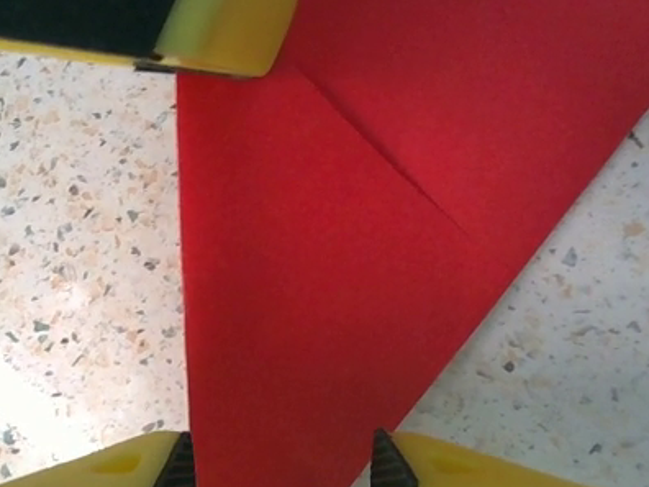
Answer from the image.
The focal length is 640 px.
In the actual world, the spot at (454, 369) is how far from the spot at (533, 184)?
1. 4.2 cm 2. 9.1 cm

1. 4.2 cm

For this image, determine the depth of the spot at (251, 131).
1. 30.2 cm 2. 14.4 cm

2. 14.4 cm

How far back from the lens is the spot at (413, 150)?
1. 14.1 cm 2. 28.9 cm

1. 14.1 cm

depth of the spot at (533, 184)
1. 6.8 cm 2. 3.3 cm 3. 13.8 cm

3. 13.8 cm

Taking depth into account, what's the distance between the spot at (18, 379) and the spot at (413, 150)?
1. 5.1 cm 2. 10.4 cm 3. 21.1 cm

2. 10.4 cm

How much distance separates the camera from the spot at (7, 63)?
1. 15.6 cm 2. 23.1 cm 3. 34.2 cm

1. 15.6 cm

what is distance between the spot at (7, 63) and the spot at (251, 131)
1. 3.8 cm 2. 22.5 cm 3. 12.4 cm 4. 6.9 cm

4. 6.9 cm

